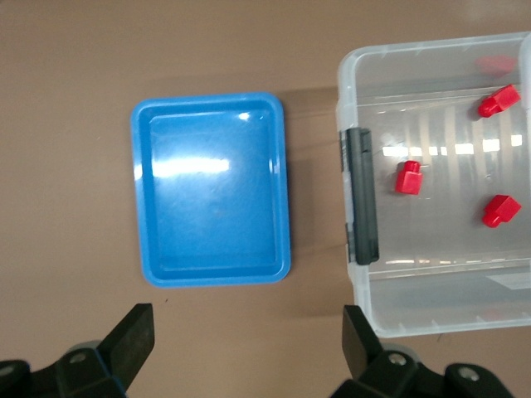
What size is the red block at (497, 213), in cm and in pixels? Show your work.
True span ≈ 6.1 cm
Edges: (487, 226), (511, 198)
Apparent span = √((511 − 487)² + (226 − 198)²) = 37 px
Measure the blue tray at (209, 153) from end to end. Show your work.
True span ≈ 33.5 cm
Edges: (206, 96), (216, 284)
Apparent span = √((216 − 206)² + (284 − 96)²) = 188 px
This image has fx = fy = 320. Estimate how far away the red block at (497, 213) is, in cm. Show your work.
Distance from the camera = focal length × true span / apparent span = 320 × 6.1 / 37 = 52.8 cm
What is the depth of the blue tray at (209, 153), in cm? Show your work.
Distance from the camera = focal length × true span / apparent span = 320 × 33.5 / 188 = 57.0 cm
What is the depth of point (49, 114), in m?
0.591
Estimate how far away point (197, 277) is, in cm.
59.0
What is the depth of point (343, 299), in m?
0.604
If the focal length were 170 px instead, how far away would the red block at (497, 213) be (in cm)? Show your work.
Distance from the camera = focal length × true span / apparent span = 170 × 6.1 / 37 = 28.0 cm
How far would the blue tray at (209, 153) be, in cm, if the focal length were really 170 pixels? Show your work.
Distance from the camera = focal length × true span / apparent span = 170 × 33.5 / 188 = 30.3 cm
